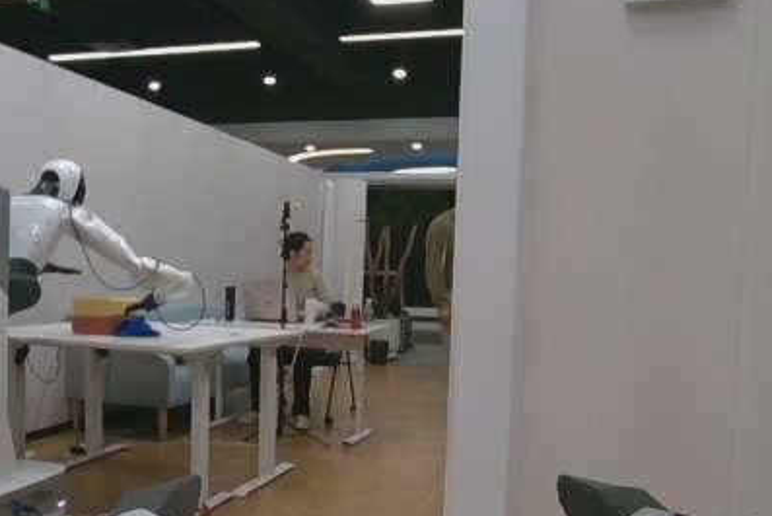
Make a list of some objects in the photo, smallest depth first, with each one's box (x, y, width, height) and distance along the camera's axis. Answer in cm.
white humanoid robot: [10, 160, 186, 153]; 279.1 cm
yellow box: [70, 296, 72, 39]; 321.4 cm
blue cloth: [115, 313, 46, 24]; 327.3 cm
grey sofa: [66, 308, 185, 130]; 443.0 cm

